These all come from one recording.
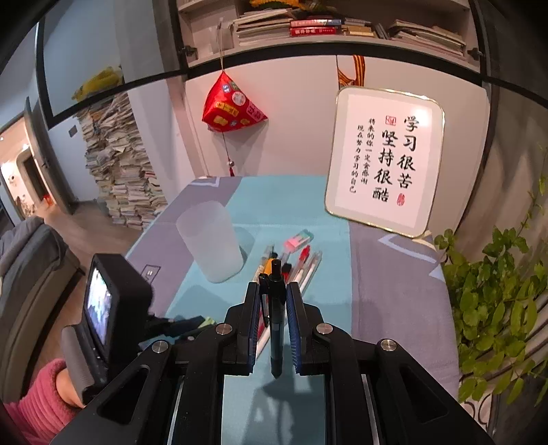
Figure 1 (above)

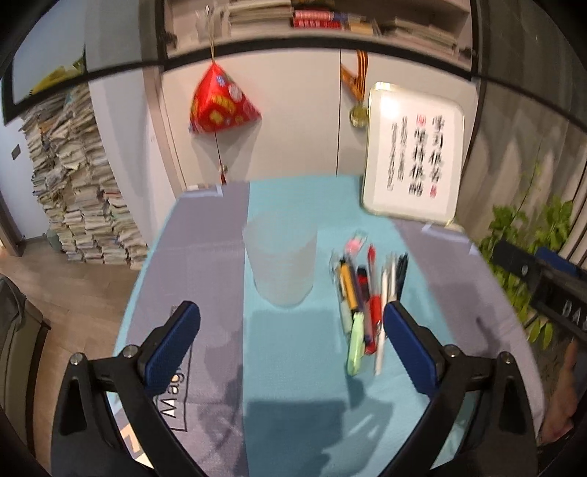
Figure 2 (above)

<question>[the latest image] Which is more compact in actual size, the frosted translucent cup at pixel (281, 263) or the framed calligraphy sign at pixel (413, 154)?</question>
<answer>frosted translucent cup</answer>
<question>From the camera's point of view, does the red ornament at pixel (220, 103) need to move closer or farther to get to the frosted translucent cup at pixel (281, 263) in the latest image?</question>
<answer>closer</answer>
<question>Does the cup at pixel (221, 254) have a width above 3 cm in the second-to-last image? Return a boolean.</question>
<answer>true</answer>
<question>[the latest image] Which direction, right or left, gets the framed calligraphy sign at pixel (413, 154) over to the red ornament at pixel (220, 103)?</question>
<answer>left</answer>
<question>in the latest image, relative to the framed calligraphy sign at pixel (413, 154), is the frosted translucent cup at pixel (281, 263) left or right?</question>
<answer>left</answer>
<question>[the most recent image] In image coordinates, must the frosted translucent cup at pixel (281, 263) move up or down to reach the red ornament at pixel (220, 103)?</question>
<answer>up</answer>
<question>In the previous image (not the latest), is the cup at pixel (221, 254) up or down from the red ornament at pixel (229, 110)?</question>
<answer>down</answer>
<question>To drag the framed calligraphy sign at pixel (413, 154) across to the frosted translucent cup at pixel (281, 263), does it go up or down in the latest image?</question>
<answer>down</answer>
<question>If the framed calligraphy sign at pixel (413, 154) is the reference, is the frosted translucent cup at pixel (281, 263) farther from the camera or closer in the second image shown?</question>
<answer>closer</answer>
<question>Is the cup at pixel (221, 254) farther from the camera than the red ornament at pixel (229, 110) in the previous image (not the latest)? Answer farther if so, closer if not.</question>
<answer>closer</answer>
